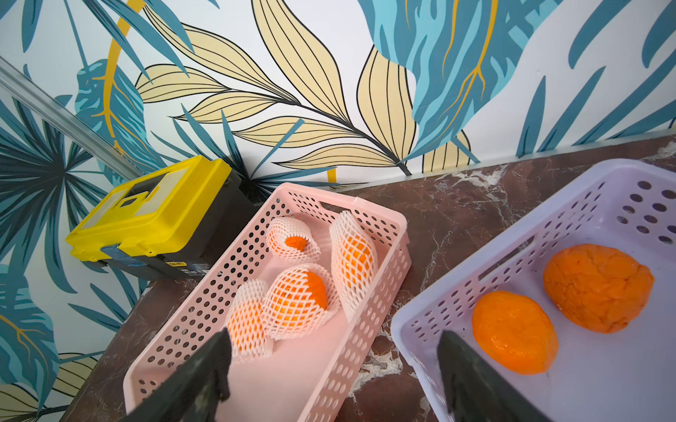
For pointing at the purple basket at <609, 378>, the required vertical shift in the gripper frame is down.
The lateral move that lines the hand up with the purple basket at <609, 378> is 0.225 m to the right.
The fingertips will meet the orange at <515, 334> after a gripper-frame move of 0.154 m to the right, 0.092 m down and 0.074 m forward.
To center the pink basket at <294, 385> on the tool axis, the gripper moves 0.047 m to the left and 0.225 m down.
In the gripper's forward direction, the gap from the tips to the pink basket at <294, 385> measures 0.107 m.
